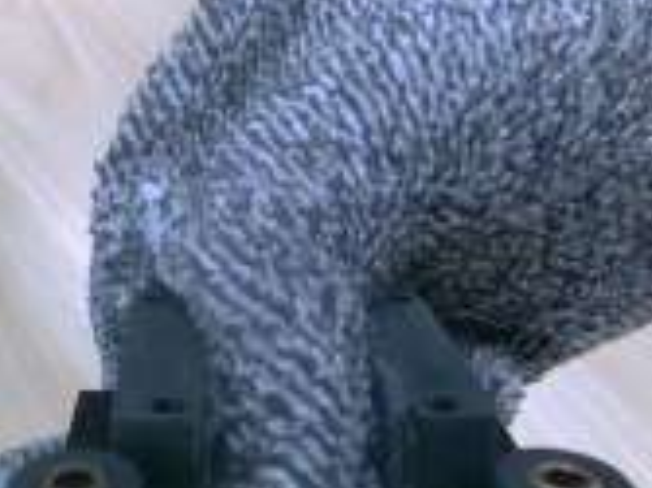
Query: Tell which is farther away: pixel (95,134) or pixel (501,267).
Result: pixel (95,134)
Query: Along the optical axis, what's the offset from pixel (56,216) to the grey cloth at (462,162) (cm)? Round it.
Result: -16
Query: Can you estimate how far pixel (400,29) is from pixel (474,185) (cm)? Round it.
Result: 2
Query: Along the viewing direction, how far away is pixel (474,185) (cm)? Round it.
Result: 10
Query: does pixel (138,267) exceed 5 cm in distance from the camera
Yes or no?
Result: Yes
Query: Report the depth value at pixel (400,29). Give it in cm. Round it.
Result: 10
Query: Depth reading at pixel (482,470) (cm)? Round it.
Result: 8
